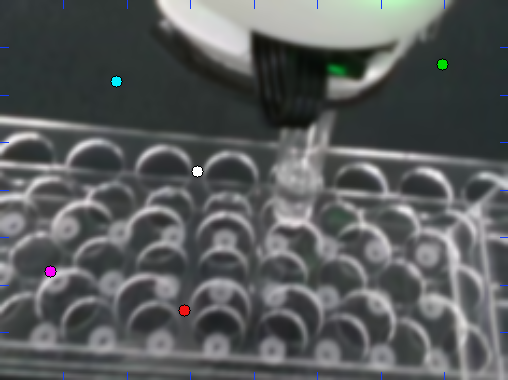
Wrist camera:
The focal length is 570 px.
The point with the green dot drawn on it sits 33.4 cm from the camera.
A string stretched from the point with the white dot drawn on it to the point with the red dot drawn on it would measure 7.1 cm.
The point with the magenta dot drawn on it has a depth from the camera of 25.8 cm.
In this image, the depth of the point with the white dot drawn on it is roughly 28.6 cm.
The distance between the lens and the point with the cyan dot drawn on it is 30.9 cm.
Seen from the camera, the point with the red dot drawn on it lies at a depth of 25.5 cm.
